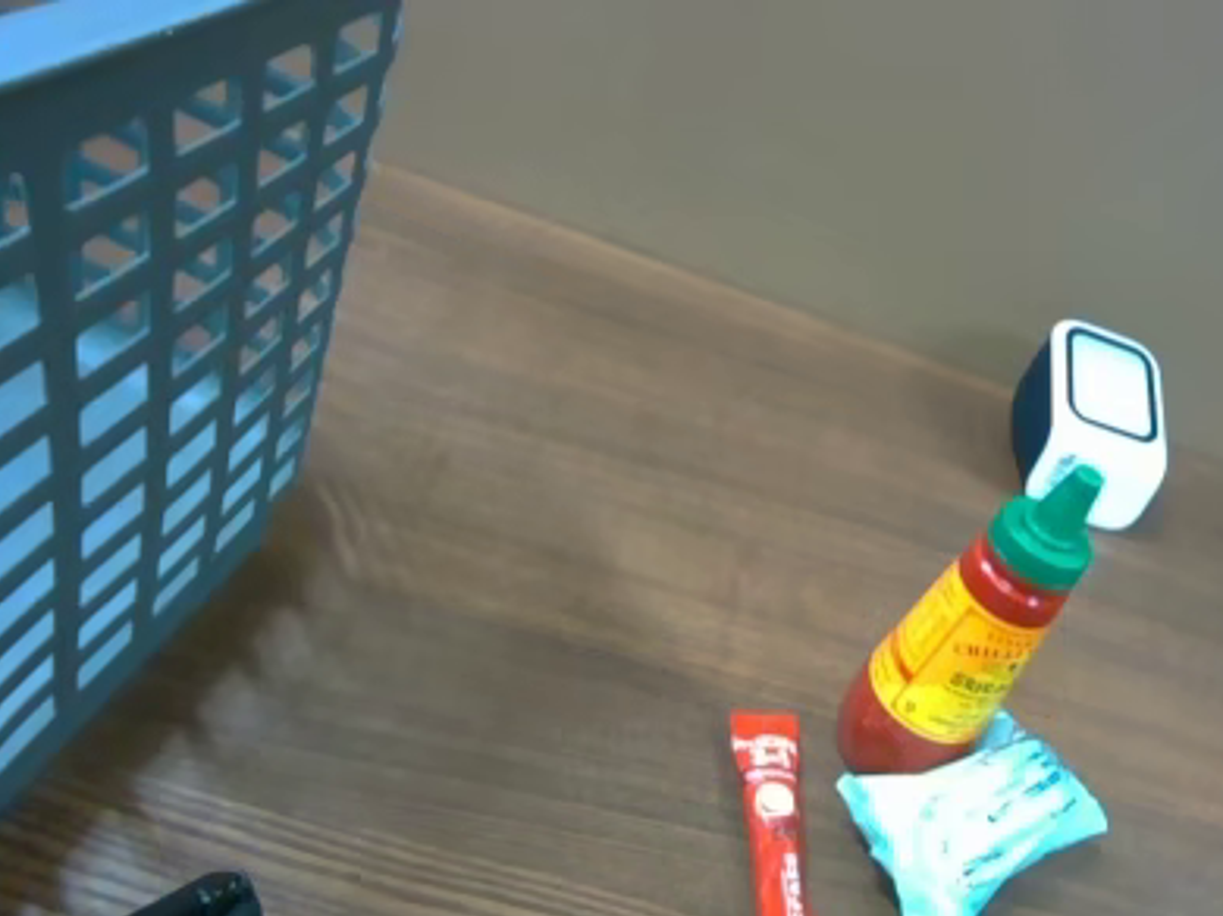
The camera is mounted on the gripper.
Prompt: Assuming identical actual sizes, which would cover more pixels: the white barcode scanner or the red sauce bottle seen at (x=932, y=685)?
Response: The red sauce bottle

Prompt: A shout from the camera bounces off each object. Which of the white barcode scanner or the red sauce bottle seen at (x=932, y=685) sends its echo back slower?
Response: The white barcode scanner

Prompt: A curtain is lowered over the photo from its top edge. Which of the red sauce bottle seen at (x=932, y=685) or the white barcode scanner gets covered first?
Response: The white barcode scanner

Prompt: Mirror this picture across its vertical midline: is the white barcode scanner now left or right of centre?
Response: Left

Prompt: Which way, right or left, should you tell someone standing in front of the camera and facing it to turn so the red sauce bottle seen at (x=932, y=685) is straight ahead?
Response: Left

